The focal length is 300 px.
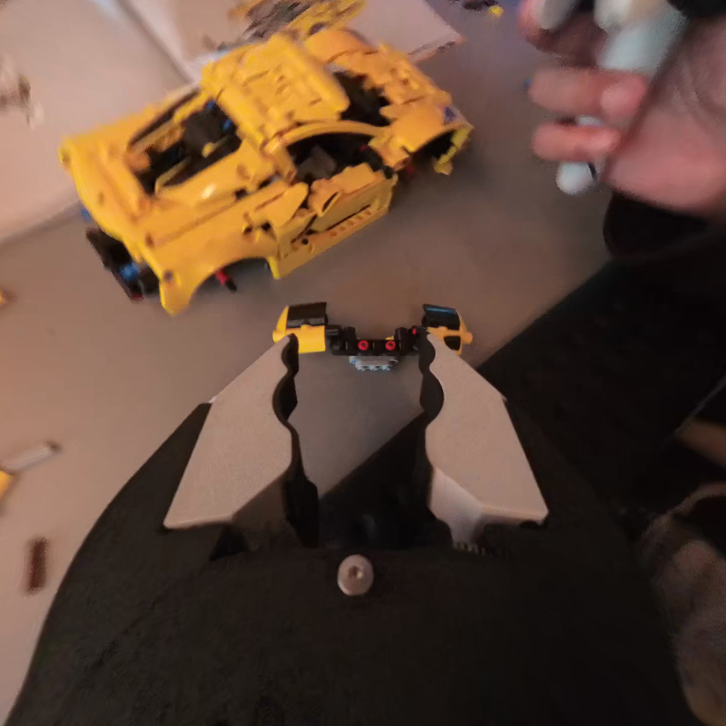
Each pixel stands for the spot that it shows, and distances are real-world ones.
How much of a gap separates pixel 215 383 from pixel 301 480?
7.9 cm

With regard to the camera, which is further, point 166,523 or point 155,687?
point 166,523

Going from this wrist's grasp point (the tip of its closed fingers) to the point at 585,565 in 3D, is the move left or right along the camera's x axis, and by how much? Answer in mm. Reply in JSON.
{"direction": "right", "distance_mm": 40}

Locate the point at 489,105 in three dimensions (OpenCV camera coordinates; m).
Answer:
(0.117, -0.238, 0.281)

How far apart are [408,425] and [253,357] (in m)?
0.11

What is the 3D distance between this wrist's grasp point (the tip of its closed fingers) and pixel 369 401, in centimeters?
5.7

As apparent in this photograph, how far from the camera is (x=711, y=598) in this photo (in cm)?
16.1

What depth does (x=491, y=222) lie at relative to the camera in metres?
0.24

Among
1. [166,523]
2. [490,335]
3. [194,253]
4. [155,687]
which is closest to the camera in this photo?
[155,687]

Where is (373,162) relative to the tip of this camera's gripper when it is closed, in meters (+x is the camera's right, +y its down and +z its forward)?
(0.006, -0.112, 0.039)

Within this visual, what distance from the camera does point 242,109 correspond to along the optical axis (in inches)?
6.38

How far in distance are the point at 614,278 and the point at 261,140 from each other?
246 mm

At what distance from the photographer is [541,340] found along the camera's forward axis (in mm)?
197

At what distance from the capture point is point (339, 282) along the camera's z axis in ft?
0.71

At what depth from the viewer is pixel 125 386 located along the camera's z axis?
18.2cm

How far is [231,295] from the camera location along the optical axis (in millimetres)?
204

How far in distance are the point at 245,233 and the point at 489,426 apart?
161 millimetres

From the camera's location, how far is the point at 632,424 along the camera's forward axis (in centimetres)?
17.7

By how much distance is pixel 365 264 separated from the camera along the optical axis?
22.1 centimetres

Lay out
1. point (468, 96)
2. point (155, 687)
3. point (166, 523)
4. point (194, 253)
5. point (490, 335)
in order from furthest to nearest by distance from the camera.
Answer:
point (468, 96)
point (490, 335)
point (194, 253)
point (166, 523)
point (155, 687)

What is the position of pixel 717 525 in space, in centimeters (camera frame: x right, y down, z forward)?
(22.5, 10.3, 19.3)

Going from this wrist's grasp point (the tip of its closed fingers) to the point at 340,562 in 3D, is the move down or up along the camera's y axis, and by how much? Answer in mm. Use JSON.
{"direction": "down", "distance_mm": 48}

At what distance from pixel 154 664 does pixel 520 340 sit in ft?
0.71

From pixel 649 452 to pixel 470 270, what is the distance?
0.510ft

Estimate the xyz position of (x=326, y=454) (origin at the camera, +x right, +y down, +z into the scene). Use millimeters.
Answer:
(-22, 55, 182)

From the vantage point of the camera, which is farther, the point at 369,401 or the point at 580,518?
the point at 369,401
